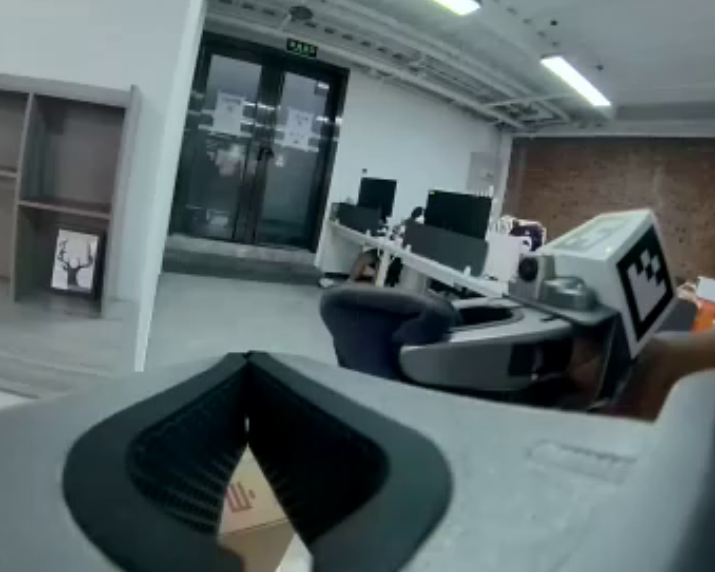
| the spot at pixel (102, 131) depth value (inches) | 23.6 |
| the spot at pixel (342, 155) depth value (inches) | 152.7 |
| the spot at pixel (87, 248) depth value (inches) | 27.0 |
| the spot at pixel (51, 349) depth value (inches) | 19.3 |
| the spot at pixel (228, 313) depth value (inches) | 103.2 |
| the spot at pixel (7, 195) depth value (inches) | 20.1 |
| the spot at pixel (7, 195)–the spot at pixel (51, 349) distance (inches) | 19.5 |
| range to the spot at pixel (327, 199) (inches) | 155.1 |
